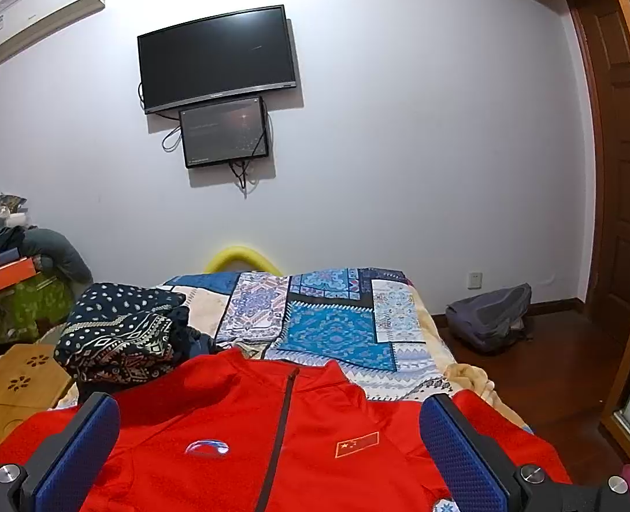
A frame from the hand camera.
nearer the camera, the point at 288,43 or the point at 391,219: point at 288,43
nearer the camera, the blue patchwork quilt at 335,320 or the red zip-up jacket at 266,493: red zip-up jacket
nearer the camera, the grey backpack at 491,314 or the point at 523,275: grey backpack at 491,314
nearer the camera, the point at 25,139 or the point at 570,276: point at 25,139
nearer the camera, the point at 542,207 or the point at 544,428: point at 544,428
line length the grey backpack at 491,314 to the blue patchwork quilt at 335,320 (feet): 3
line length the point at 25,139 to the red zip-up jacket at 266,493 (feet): 7
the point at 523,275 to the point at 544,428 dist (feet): 3
